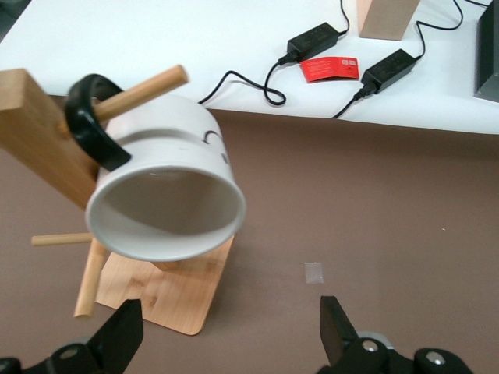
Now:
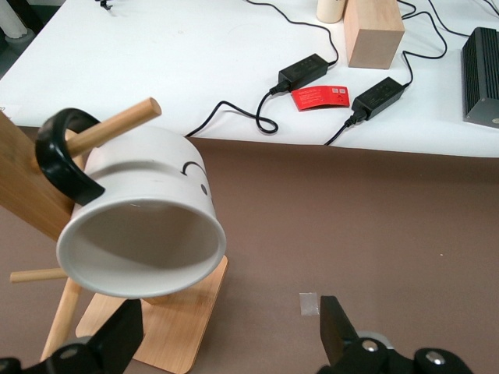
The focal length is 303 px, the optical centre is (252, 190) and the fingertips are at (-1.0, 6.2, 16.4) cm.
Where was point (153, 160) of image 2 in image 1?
[176, 128]
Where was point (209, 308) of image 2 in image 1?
[217, 275]
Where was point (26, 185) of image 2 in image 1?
[55, 149]
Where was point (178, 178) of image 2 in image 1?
[201, 146]
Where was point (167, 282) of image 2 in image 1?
[185, 247]
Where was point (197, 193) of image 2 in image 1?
[219, 161]
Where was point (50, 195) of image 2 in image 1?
[76, 160]
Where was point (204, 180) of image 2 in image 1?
[223, 149]
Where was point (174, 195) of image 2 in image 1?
[199, 162]
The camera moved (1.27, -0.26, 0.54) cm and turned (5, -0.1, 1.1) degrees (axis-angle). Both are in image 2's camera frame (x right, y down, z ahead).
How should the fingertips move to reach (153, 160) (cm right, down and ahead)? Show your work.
In image 1: (176, 128)
Lens distortion: small
Corrected for the turn = (176, 128) rotated by (-5, 0.1, -1.1) degrees = (177, 157)
Shift in x = 177 − 153 = 24 px
Pixels from centre = 177 − 252 = -75 px
Depth = (focal length × move right − pixels from centre × move ahead) ÷ shift = (303 × 1.27 − (-75) × 0.54) ÷ 24 = (384.81 − (-40.5)) ÷ 24 = 425.31 ÷ 24 = 17.7 cm
Right of the camera = (x − centre x) × depth ÷ focal length = (153 − 252) × 17.7 ÷ 303 = -5.8 cm
Down from the camera = (y − centre y) × depth ÷ focal length = (160 − 190) × 17.7 ÷ 303 = -1.8 cm
From the fingertips = (right, down, depth) − fingertips = (-5.8, -1.8, 17.7) − (-1.0, 6.2, 16.4) = (-4.8, -8.0, 1.3) cm
Between the fingers? no
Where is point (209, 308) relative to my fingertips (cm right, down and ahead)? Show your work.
In image 1: (217, 275)
Lens distortion: small
Corrected for the turn = (217, 275) rotated by (-5, 0.1, -1.1) degrees = (218, 305)
Shift in x = 218 − 209 = 9 px, too small to triangulate
Depth ≈ 40.3 cm
Right of the camera = (x − centre x) × depth ÷ focal length = (209 − 252) × 40.3 ÷ 303 = -5.7 cm
Down from the camera = (y − centre y) × depth ÷ focal length = (308 − 190) × 40.3 ÷ 303 = 15.7 cm
From the fingertips = (right, down, depth) − fingertips = (-5.7, 15.7, 40.3) − (-1.0, 6.2, 16.4) = (-4.7, 9.5, 23.9) cm
Between the fingers? no
